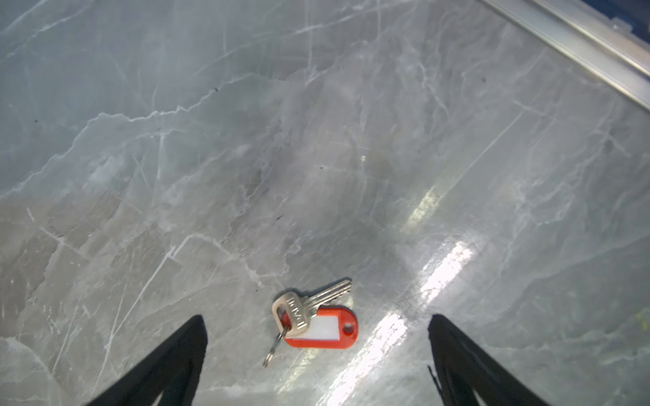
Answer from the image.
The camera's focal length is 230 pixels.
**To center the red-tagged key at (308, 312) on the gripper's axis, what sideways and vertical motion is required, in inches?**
left 0.1 inches / down 1.5 inches

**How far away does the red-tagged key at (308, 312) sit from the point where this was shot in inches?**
approx. 5.7 inches

